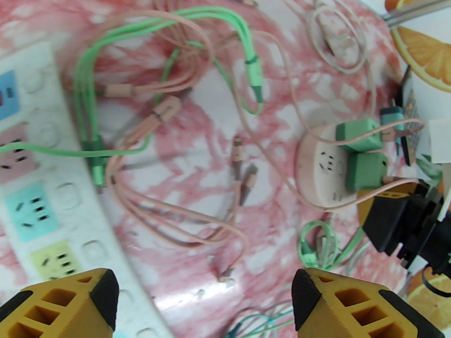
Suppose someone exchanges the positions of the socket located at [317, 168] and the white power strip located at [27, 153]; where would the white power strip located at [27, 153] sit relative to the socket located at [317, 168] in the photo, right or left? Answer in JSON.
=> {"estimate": "right"}
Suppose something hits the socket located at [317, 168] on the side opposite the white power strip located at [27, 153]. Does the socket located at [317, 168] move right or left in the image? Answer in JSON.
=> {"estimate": "left"}
